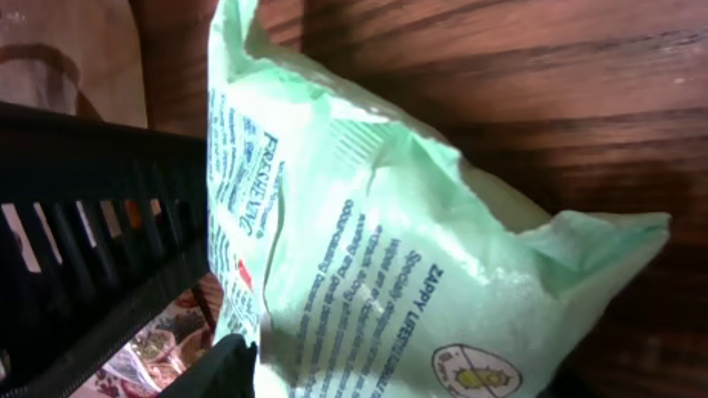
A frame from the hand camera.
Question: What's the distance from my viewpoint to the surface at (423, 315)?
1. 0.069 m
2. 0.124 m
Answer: 1

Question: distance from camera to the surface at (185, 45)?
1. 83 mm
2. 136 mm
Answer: 2

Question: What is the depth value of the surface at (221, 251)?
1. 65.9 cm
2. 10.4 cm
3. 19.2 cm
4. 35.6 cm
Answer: 2

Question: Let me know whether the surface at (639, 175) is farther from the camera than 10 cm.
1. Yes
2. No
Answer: 2

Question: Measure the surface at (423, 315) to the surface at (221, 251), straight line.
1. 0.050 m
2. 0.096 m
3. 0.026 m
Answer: 1

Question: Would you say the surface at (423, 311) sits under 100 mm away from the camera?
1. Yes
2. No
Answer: 1

